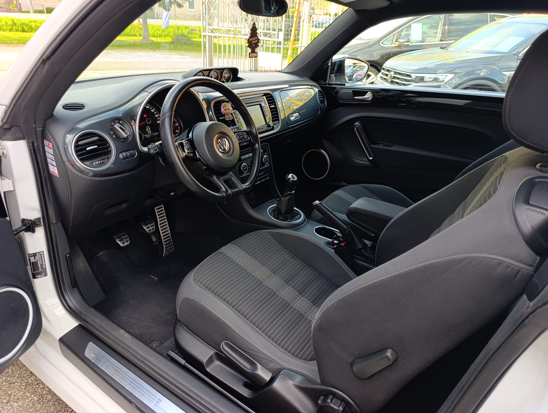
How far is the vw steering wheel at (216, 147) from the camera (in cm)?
108.0
